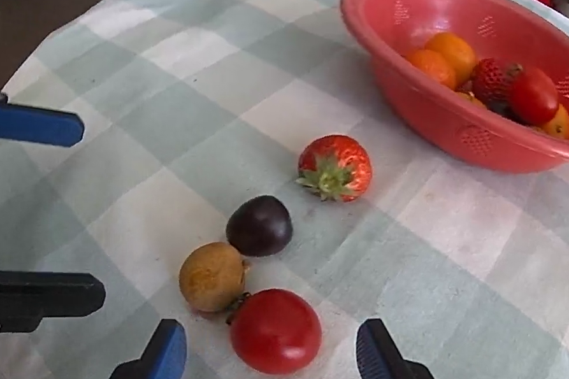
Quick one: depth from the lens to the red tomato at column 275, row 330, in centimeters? around 13.0 cm
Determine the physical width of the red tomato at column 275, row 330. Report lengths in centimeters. around 3.2 cm
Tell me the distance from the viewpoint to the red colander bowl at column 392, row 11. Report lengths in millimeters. around 234 mm
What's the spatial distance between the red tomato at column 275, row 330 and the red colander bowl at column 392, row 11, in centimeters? around 23.0 cm
